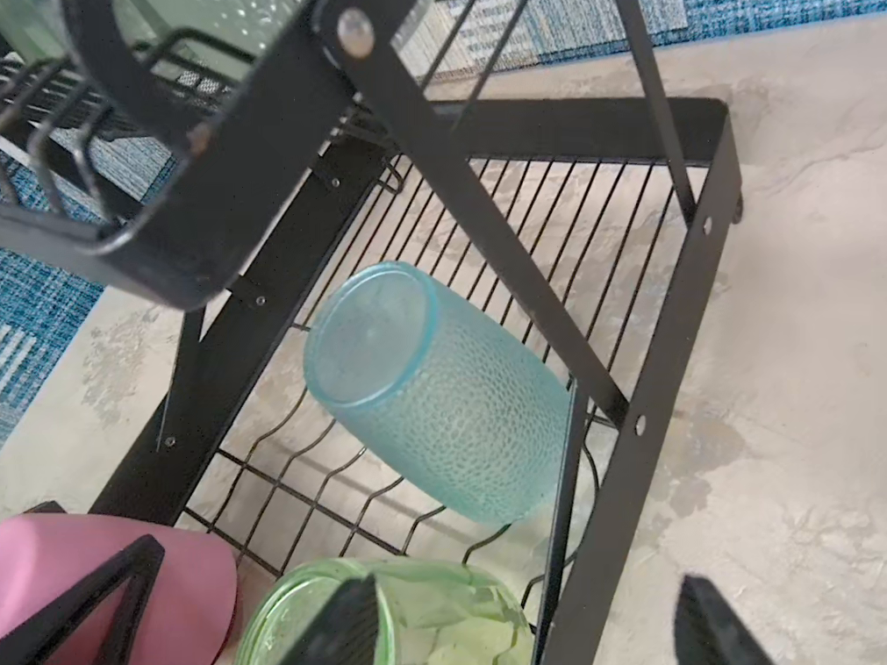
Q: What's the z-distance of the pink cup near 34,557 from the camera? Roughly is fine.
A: About 0.26m
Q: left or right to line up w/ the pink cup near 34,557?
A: Left
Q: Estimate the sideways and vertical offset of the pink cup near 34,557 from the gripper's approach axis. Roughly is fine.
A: Left 0.21m; down 0.13m
